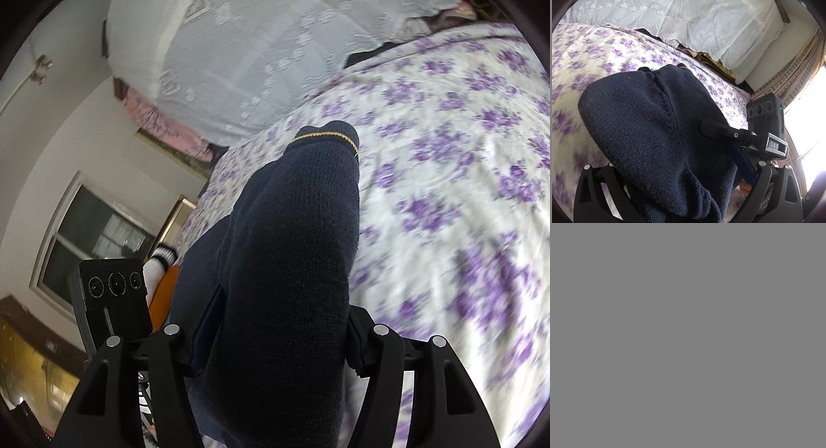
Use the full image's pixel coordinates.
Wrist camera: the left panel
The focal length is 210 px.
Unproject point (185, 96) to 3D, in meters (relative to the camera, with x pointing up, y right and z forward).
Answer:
(0.627, -0.414, 0.748)

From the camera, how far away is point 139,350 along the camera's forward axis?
0.06 metres

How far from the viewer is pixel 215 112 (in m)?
0.81

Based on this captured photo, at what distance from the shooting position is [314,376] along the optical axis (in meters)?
0.07

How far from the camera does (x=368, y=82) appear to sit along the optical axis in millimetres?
318

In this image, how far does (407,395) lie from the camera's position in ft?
0.28

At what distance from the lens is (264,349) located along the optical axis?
0.253 feet

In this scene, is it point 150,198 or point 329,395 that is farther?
point 150,198

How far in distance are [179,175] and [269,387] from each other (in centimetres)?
180.6

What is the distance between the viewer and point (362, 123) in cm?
30.3

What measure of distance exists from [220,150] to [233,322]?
142.6cm

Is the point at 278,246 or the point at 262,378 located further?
the point at 278,246

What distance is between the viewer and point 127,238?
147.8 centimetres

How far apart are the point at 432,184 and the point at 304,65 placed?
57.9cm

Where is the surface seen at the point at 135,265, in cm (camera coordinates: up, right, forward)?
(-3.1, -14.2, 17.7)

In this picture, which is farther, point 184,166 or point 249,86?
point 184,166

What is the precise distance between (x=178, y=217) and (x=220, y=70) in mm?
1232

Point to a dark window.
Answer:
[86,248]
